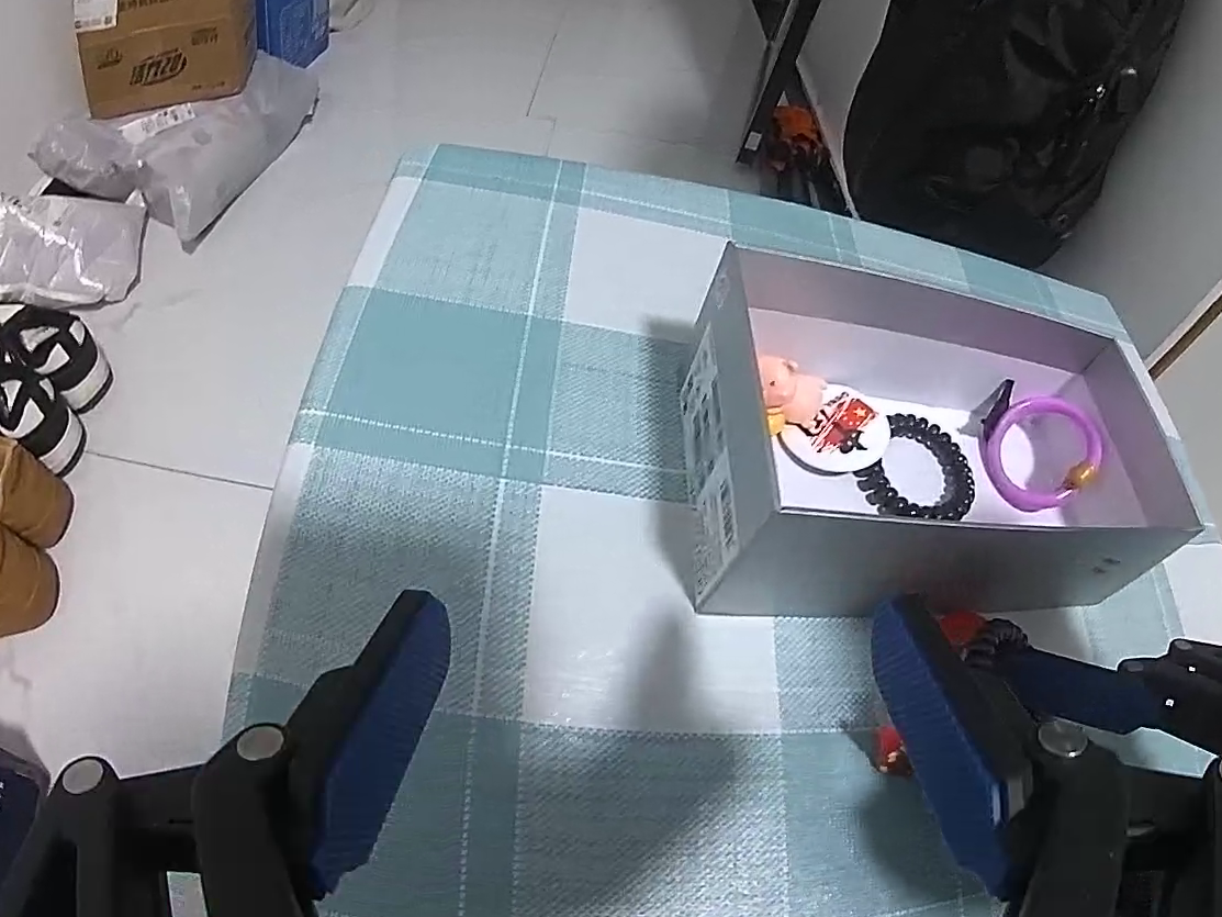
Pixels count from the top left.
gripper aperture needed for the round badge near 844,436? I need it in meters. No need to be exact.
0.03 m
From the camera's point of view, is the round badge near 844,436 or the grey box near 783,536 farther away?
the round badge
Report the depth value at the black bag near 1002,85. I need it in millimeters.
416 mm
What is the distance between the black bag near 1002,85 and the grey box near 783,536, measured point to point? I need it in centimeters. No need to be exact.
45 cm
